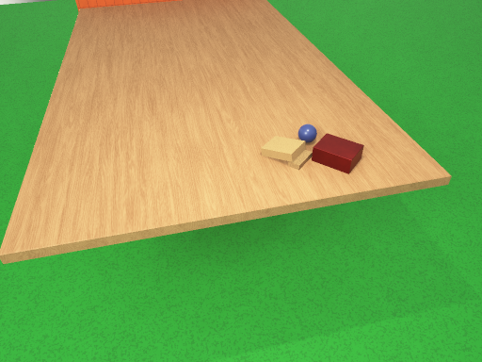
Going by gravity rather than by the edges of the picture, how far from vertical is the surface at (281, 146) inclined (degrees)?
About 79 degrees
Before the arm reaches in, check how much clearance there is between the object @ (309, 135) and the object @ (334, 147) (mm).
About 26 mm
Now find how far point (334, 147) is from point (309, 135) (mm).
About 87 mm
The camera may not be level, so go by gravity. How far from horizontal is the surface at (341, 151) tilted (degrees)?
About 2 degrees
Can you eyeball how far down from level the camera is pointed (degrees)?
About 39 degrees
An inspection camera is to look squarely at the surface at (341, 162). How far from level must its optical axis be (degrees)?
About 1 degree
